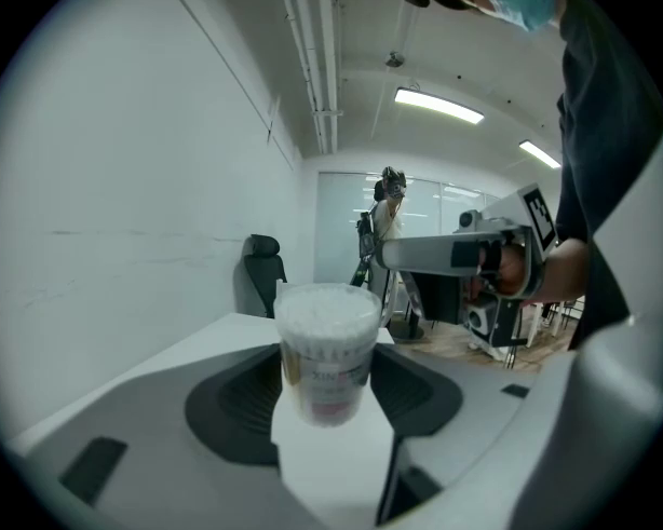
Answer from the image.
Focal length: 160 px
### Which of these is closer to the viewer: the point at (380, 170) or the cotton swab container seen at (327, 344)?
The cotton swab container seen at (327, 344).

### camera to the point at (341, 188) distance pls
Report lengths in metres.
2.47 metres.

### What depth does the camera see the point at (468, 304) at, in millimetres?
136 millimetres.

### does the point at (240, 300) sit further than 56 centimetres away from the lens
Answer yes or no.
Yes.

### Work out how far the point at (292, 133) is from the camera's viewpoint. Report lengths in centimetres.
181 centimetres.

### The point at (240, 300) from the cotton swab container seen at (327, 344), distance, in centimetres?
120 centimetres.

